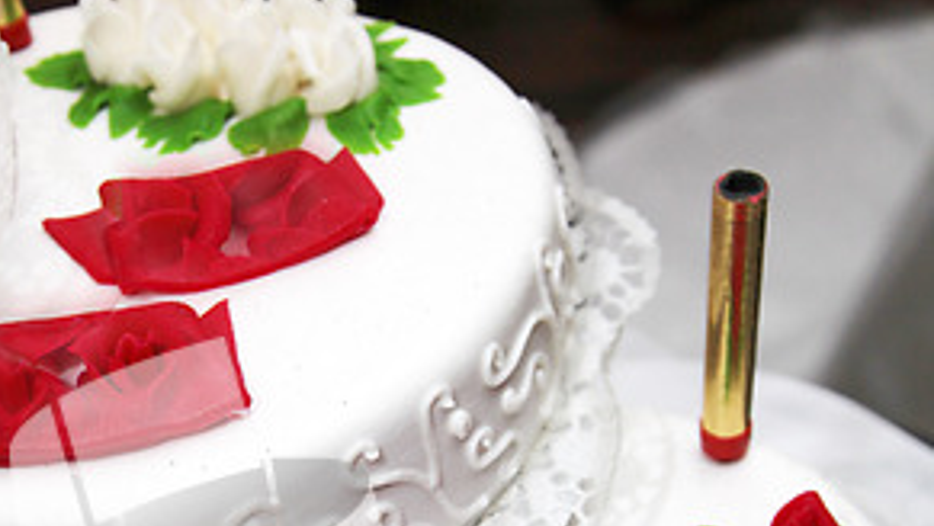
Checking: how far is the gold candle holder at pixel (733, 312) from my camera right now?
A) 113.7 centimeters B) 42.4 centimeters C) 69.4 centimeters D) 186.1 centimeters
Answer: C
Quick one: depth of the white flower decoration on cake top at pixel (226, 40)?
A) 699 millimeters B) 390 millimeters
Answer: A
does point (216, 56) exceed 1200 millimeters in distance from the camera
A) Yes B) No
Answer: B
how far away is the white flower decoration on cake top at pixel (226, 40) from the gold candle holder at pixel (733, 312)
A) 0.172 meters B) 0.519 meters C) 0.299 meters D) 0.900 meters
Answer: A
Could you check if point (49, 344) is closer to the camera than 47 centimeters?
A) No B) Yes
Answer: A
